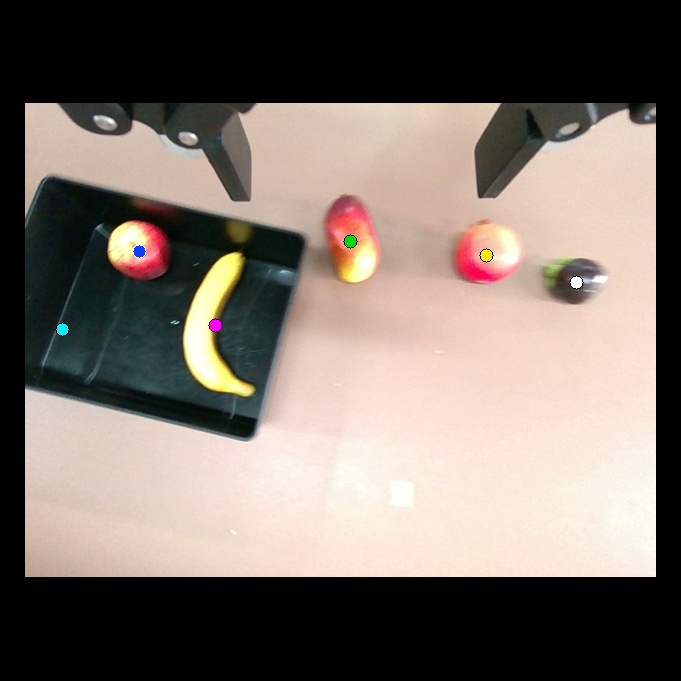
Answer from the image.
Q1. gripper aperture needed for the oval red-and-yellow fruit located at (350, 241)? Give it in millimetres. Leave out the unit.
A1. 66

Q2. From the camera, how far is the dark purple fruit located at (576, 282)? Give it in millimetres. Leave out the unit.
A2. 507

